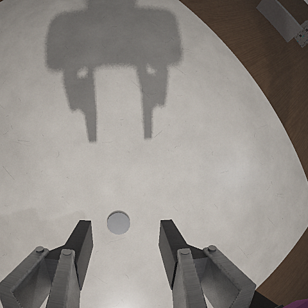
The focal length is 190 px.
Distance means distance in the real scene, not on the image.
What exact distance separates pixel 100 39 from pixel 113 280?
0.312 metres

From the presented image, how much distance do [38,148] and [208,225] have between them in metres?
0.220

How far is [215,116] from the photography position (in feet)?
0.782

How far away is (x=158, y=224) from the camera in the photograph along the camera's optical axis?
0.667 feet

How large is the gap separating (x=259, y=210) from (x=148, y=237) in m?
0.158

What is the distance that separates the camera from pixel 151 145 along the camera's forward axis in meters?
0.215

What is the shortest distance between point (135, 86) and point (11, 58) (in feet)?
0.629

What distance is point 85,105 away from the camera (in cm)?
20.8

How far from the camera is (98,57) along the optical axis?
221mm

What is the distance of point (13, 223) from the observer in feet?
0.554

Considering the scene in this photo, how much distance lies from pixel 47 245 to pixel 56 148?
11.3cm

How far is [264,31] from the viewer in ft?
4.360

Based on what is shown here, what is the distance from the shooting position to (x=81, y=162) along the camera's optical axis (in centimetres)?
19.7

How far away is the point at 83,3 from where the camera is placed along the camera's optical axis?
23.3cm

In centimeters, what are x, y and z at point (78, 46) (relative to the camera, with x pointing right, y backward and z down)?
(-9.9, -21.8, -14.8)

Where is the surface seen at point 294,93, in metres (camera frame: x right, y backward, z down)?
(1.205, -1.255, -0.494)

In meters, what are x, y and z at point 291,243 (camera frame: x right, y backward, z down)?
(0.235, -0.239, 0.145)

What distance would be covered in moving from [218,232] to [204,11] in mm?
1620
